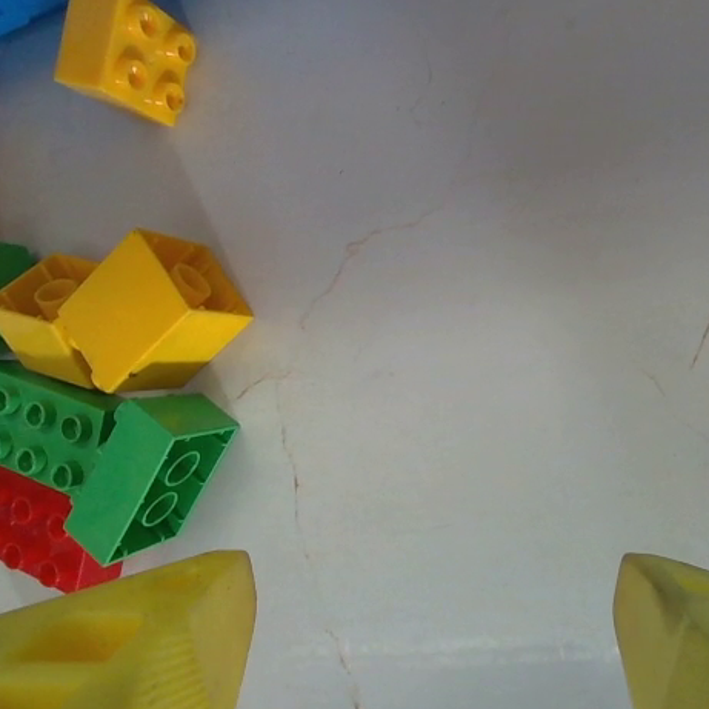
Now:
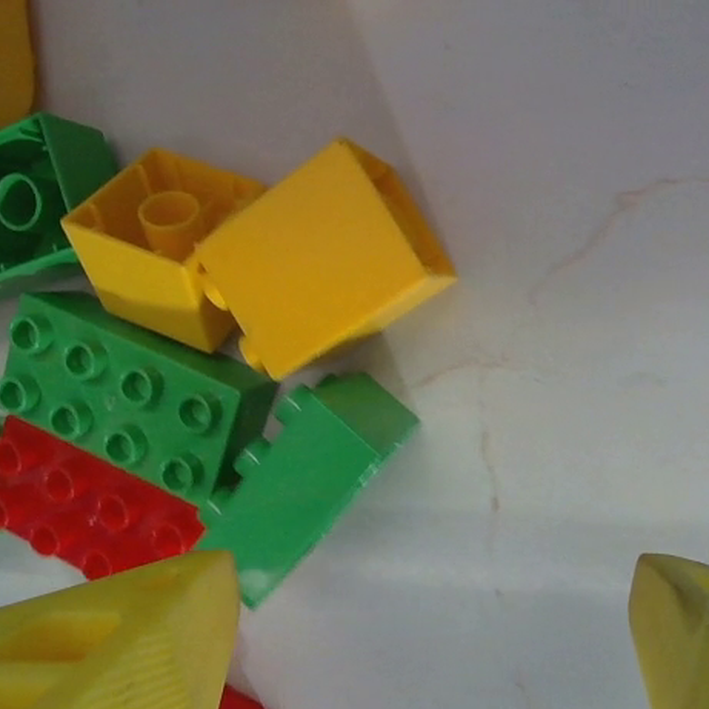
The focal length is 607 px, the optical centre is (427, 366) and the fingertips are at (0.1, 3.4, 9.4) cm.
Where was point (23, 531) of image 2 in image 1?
out of view
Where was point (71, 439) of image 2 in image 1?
out of view
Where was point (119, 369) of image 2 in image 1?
[25, 404]
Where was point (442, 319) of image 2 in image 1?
[248, 347]
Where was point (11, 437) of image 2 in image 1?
out of view
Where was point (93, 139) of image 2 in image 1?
[17, 252]
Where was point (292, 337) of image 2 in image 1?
[114, 364]
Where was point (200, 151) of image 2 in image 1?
[90, 252]
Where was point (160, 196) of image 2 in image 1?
[52, 283]
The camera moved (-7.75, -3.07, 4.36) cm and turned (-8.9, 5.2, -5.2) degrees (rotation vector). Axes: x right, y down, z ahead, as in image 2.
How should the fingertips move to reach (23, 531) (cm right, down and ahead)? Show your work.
In image 1: out of view, so can't triangulate
Estimated depth ~ 15.4 cm
Right of the camera ~ -10.4 cm
Down from the camera ~ 4.3 cm
Offset = (right, down, depth) - fingertips = (-10.4, 4.3, 15.4) - (0.1, 3.4, 9.4) = (-10.5, 0.9, 6.0) cm
Would closing now pinch that exact spot? no
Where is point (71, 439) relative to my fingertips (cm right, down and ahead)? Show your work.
In image 1: out of view, so can't triangulate
Estimated depth ~ 14.6 cm
Right of the camera = (x - centre x) * depth / focal length = (71 - 427) * 14.6 / 607 = -8.6 cm
Down from the camera = (y - centre y) * depth / focal length = (439 - 366) * 14.6 / 607 = 1.8 cm
Offset = (right, down, depth) - fingertips = (-8.6, 1.8, 14.6) - (0.1, 3.4, 9.4) = (-8.7, -1.6, 5.2) cm
Would closing now pinch that exact spot? no
